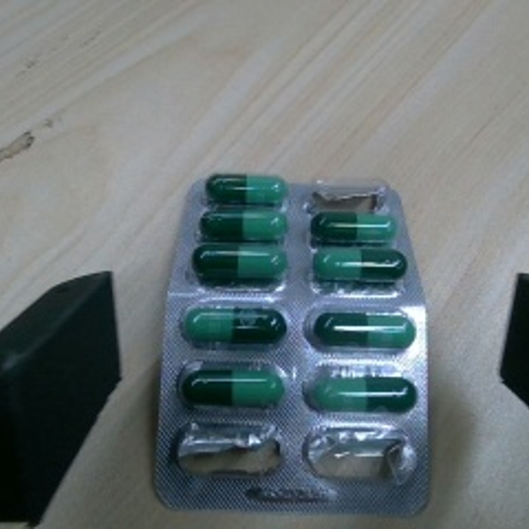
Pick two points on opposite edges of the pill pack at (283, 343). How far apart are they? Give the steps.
True span ≈ 5.7 cm
Edge pixels: (164, 341), (426, 347)
Apparent span = √((426 - 164)² + (347 - 341)²) = 262 px
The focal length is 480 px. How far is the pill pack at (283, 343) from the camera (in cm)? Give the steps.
Distance = focal length × true span / apparent span = 480 × 5.7 / 262 = 10.4 cm
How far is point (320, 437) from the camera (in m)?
0.100
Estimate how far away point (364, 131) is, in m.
0.143
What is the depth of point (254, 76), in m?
0.150
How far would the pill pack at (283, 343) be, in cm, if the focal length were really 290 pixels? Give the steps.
Distance = focal length × true span / apparent span = 290 × 5.7 / 262 = 6.3 cm
